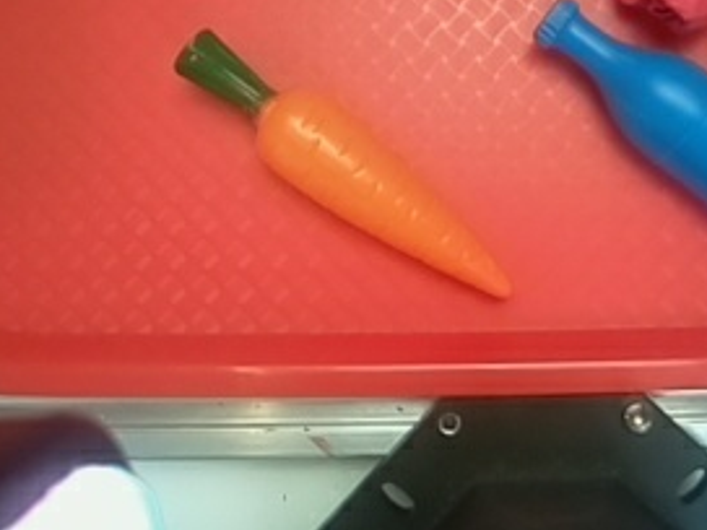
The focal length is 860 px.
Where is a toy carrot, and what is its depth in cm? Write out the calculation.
Position in the image: (318, 146)
Edge pixels: (181, 52), (507, 280)
Size in the image = √((507 - 181)² + (280 - 52)²) = 398 px
Actual size ≈ 12.3 cm
Depth = focal length × actual size / size in the image = 860 × 12.3 / 398 = 26.6 cm
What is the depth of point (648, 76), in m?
0.260
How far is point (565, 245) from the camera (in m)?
0.284
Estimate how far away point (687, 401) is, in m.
0.274
